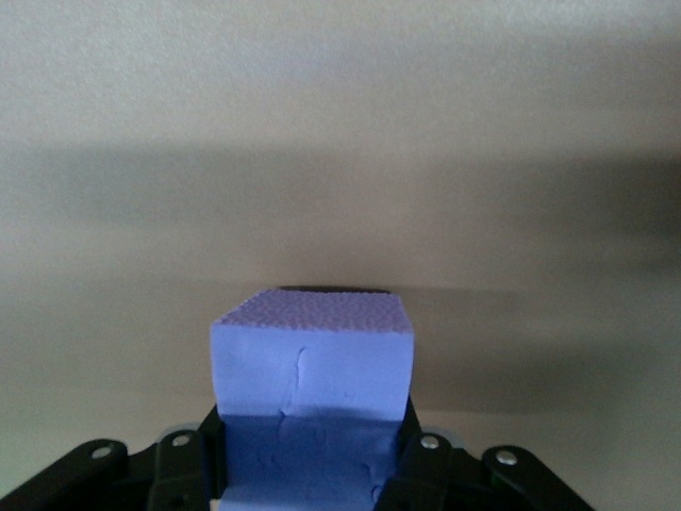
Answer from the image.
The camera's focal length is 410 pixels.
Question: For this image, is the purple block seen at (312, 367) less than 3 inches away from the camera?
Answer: no

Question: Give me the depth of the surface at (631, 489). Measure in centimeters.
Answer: Close to 20 centimeters.

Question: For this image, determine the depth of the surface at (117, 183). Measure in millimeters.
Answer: I'd estimate 170 millimeters.

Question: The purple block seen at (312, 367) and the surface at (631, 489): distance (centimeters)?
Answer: The distance is about 19 centimeters.

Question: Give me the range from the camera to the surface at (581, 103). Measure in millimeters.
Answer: Roughly 145 millimeters from the viewpoint.

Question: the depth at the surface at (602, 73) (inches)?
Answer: I'd say 6 inches.

